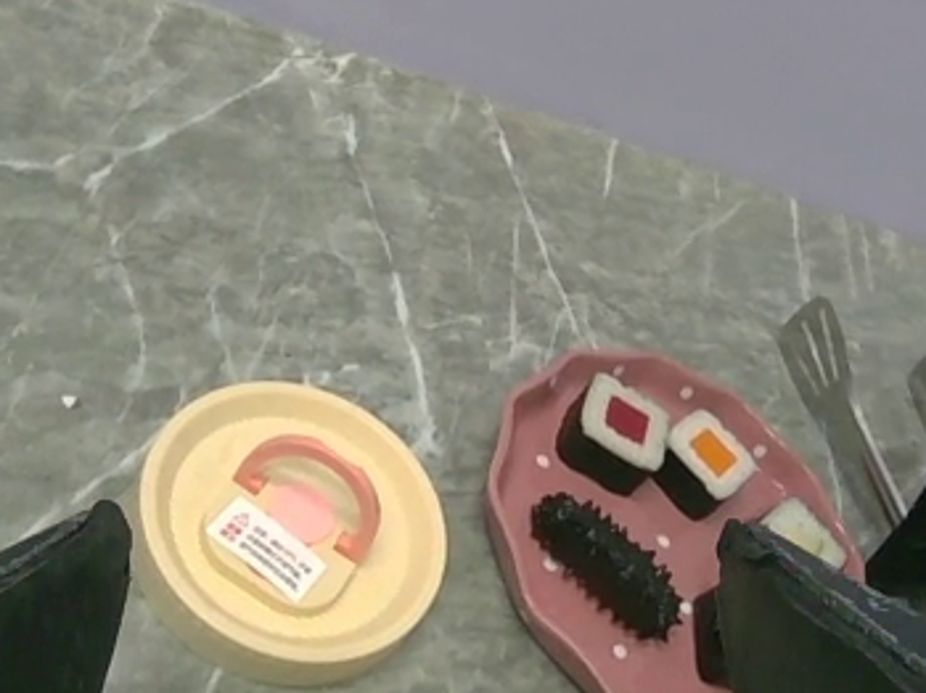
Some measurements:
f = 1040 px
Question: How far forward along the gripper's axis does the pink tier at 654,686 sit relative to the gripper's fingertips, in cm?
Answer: It's 9.8 centimetres.

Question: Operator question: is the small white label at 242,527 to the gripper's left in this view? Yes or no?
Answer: yes

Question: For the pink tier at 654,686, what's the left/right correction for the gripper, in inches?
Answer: 3.2 inches right, more or less.

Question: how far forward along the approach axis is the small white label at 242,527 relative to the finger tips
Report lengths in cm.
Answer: Around 11.6 centimetres forward.

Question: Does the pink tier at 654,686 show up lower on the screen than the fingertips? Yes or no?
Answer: Yes.

